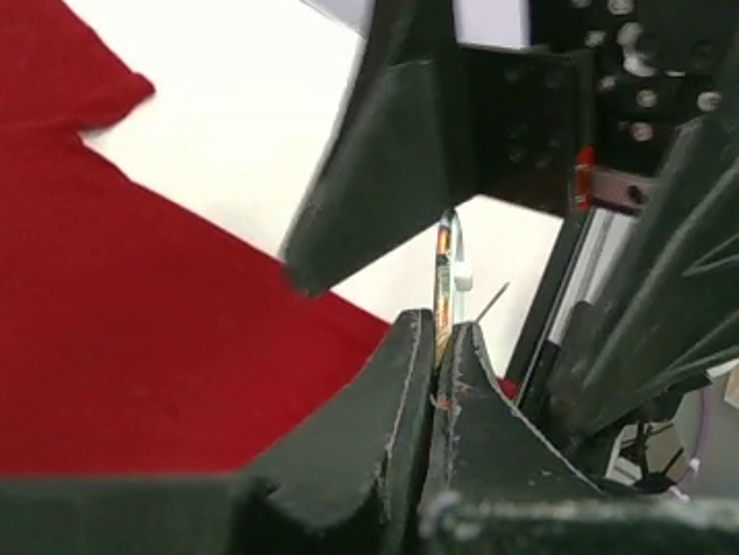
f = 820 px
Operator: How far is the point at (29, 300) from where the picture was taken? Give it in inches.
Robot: 21.3 in
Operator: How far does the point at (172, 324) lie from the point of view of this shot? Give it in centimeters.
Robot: 56.5 cm
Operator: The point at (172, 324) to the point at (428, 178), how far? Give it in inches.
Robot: 14.2 in
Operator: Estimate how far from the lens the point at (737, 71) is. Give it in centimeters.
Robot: 16.5 cm
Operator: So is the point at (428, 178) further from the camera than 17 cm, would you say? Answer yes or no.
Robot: yes
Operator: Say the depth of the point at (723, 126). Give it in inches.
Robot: 6.4 in
